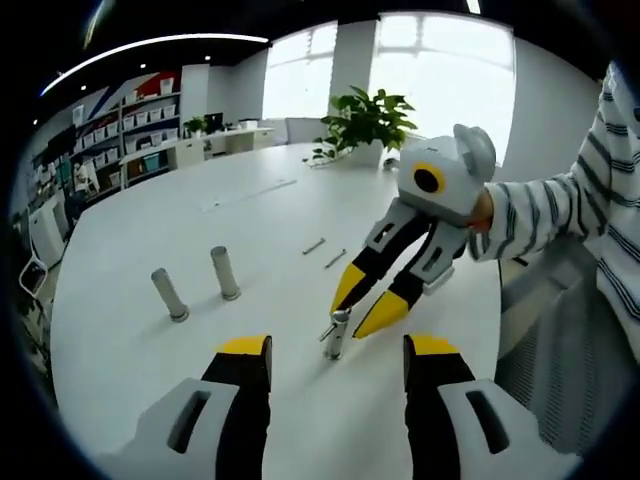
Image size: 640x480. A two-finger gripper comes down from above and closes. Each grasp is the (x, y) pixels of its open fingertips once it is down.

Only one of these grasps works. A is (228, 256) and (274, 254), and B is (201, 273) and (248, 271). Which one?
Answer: B

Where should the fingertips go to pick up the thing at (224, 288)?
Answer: [[208, 278], [240, 268]]

